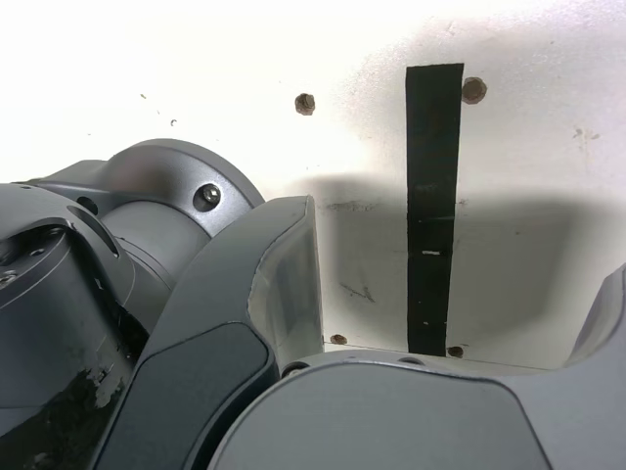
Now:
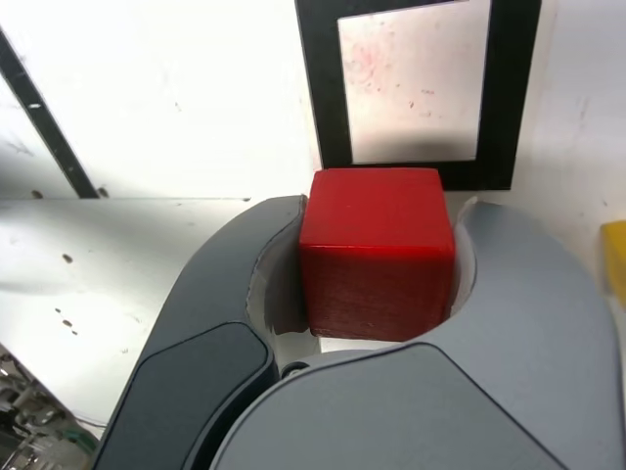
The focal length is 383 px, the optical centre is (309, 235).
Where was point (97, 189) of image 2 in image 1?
[448, 347]
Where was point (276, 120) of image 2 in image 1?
out of view
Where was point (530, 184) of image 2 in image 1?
out of view
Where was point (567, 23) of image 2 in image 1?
out of view
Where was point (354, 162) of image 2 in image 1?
out of view
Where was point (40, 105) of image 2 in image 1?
[441, 253]
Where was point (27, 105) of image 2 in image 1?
[418, 251]
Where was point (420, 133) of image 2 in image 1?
out of view
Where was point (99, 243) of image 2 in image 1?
hidden
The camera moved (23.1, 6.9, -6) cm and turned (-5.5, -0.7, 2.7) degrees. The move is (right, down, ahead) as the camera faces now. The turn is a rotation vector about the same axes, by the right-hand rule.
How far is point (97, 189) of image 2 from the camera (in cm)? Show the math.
In image 1: (448, 347)
Lens distortion: small
With the camera's turn undone = (448, 347) rotated by (5.5, 0.7, -2.7) degrees = (454, 302)
Shift in x = 454 - 97 = 357 px
Pixels from centre = 454 - 309 = 145 px
Depth = (focal length · move right - pixels from centre · move ahead) / shift = (383 · 23.1 - 145 · (-6)) / 357 = (8847.3 - (-870)) / 357 = 9717.3 / 357 = 27.2 cm
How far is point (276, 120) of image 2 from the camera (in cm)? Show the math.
In image 1: out of view, so can't triangulate
Depth ≈ 20.3 cm
